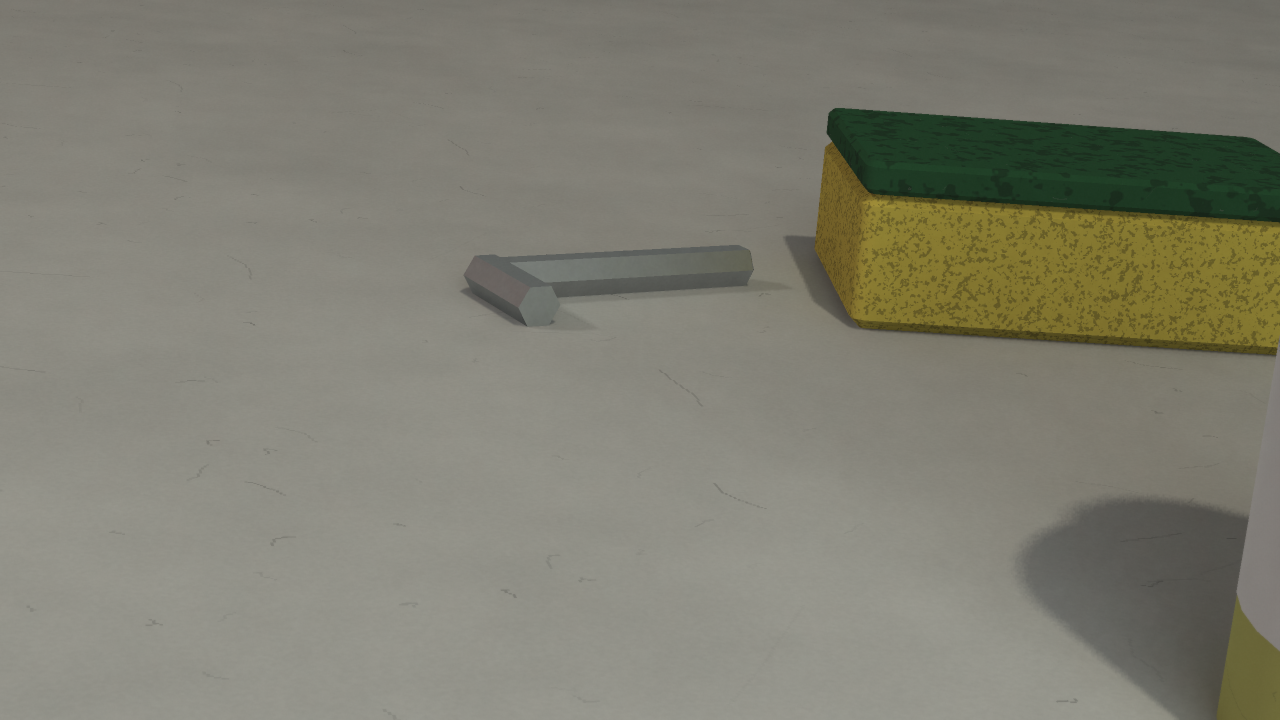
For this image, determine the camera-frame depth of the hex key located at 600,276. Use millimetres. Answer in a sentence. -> The hex key located at 600,276 lies at roughly 394 millimetres from the camera.
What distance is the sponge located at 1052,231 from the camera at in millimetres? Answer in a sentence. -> The sponge located at 1052,231 has a depth from the camera of 383 millimetres.
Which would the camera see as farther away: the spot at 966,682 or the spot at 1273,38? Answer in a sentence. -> For the spot at 966,682 versus the spot at 1273,38, the deeper object is the spot at 1273,38.
